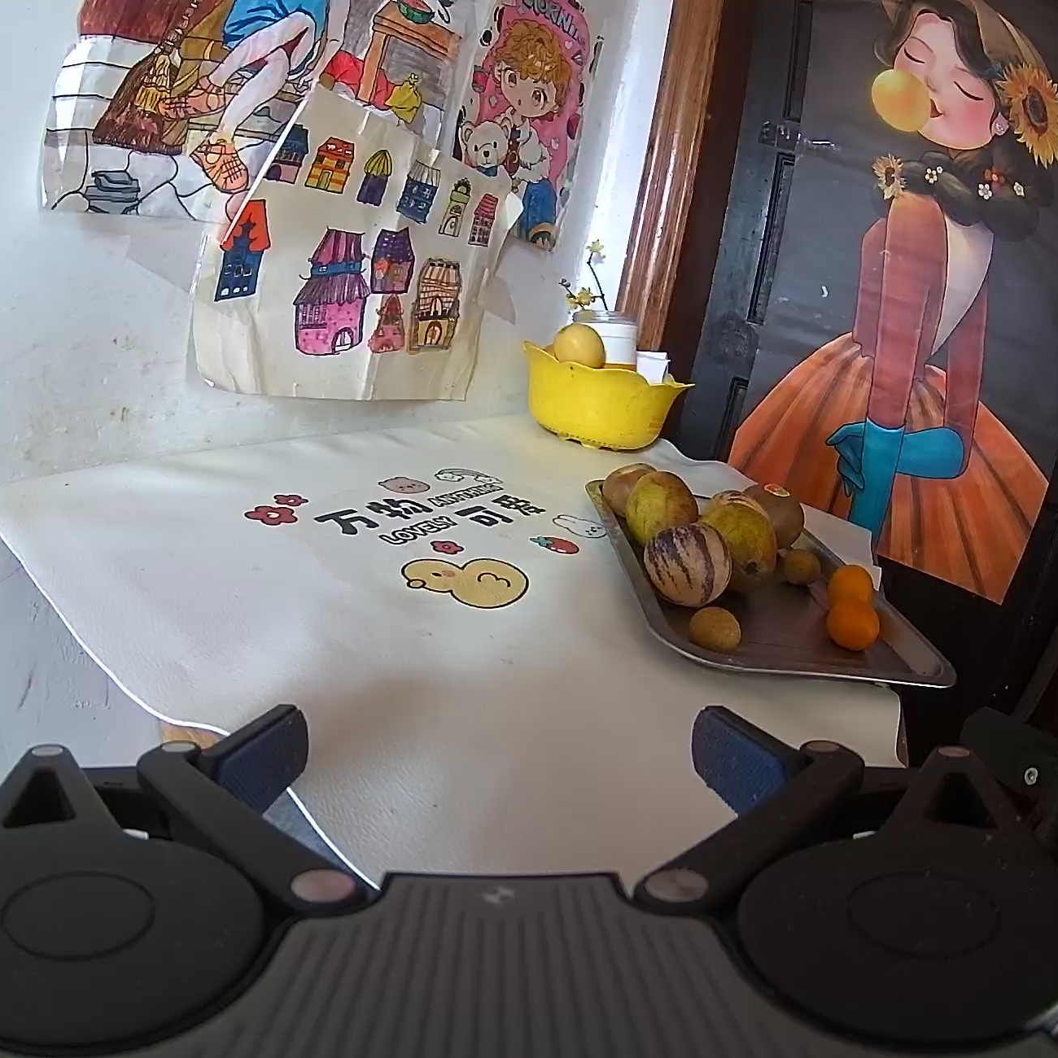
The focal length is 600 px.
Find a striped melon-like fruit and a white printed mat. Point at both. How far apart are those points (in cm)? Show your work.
Striped melon-like fruit: pixel (688, 564), depth ≈ 31.5 cm
White printed mat: pixel (332, 611), depth ≈ 25.9 cm
Gap across the image ≈ 17.7 cm
Depth gap = 31.5 - 25.9 = 5.6 cm
Total distance = √(gap across the image² + depth gap²) = √(17.7² + 5.6²) = 18.6 cm
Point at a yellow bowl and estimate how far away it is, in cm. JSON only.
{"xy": [596, 404], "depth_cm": 66.1}
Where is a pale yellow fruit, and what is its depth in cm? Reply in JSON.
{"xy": [580, 347], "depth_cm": 63.0}
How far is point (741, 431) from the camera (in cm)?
96.7
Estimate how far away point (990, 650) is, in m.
0.84
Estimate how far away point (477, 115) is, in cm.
50.7
